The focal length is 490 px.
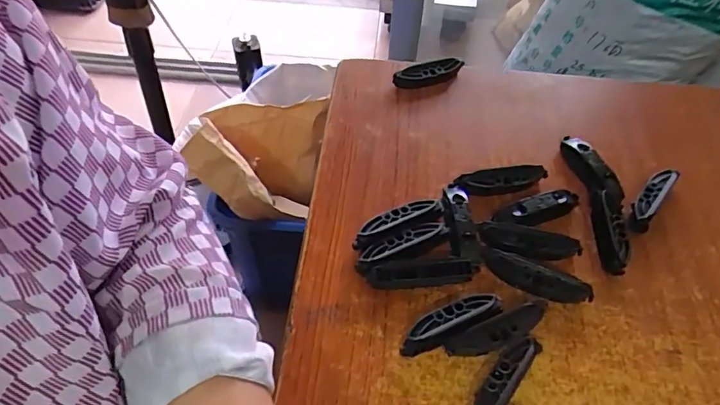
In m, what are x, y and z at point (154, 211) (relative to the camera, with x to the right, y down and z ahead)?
(-0.111, 0.005, 0.264)

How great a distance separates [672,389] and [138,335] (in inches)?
13.27

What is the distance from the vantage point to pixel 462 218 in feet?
1.276

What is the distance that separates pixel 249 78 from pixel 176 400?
3.231ft

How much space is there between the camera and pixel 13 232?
178 millimetres

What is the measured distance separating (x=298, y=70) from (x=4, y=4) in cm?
73.7

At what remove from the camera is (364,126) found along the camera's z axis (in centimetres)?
47.5

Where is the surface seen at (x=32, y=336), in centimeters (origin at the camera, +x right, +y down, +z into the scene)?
(-14.1, 5.8, 21.1)

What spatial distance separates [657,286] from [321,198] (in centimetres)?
27.5

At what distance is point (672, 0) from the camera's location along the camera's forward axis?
829 millimetres

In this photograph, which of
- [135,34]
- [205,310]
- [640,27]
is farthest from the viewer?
[640,27]

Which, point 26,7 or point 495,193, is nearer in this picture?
point 26,7

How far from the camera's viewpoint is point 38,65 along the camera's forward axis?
214 mm

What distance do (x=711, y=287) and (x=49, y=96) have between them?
0.454m

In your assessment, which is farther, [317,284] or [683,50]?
[683,50]

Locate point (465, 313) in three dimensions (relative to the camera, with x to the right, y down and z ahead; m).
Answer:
(0.074, 0.078, 0.344)

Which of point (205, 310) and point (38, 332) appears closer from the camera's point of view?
point (38, 332)

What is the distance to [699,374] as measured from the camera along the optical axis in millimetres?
336

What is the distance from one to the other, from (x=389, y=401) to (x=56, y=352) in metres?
0.198

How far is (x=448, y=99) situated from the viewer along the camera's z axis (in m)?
0.508

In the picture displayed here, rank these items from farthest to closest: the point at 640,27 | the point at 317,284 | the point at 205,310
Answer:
the point at 640,27 > the point at 317,284 > the point at 205,310

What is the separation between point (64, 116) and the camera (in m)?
0.221

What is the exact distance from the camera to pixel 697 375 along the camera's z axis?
335mm
